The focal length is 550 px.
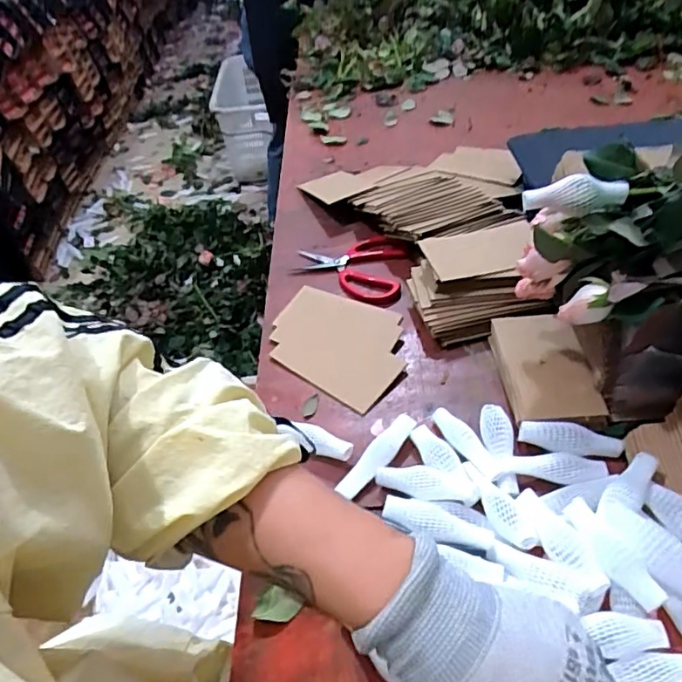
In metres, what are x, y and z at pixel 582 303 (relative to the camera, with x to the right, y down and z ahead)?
(0.206, -0.032, 0.471)

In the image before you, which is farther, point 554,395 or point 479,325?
point 479,325

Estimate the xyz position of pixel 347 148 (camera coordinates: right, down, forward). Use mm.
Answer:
(12, -358, 1030)

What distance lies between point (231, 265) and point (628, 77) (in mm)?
1408

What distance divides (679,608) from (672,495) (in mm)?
93

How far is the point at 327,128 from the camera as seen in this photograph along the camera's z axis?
1094 mm

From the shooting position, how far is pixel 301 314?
0.694 meters

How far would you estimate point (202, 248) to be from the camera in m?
2.214

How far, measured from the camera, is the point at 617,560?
409mm

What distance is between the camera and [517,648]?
0.763ft

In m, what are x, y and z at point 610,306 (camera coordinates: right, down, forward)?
(0.226, -0.029, 0.462)

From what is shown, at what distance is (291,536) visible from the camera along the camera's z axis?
25.9cm

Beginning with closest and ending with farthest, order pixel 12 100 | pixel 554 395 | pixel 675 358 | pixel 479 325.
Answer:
pixel 675 358, pixel 554 395, pixel 479 325, pixel 12 100

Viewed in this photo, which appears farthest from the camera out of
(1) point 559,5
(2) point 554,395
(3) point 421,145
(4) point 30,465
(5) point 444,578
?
(1) point 559,5

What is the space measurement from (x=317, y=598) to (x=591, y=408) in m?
0.371

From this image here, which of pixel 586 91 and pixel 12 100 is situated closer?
pixel 586 91

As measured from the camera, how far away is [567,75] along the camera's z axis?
119.9 centimetres

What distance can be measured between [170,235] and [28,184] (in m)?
0.605

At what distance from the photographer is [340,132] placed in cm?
108.1

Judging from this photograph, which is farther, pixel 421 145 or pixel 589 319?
pixel 421 145

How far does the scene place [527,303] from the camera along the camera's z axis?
61.8 centimetres

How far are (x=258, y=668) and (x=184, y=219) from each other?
2292 millimetres

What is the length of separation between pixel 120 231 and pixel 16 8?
3.177 ft
